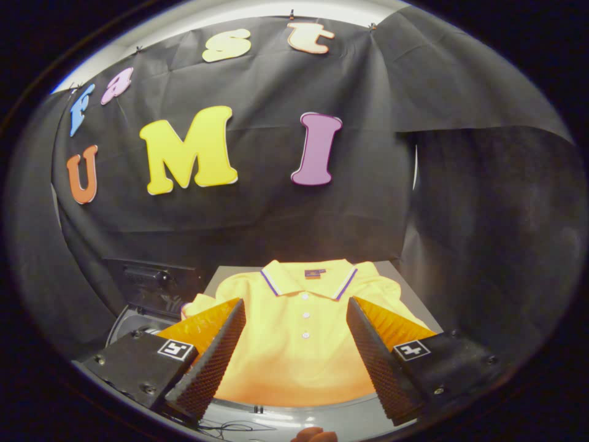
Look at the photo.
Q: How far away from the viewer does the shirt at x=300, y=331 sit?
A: approx. 203 mm
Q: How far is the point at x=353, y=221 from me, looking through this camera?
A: approx. 687 mm
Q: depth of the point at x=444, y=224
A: approx. 497 mm
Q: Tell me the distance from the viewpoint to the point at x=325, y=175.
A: approx. 632 mm
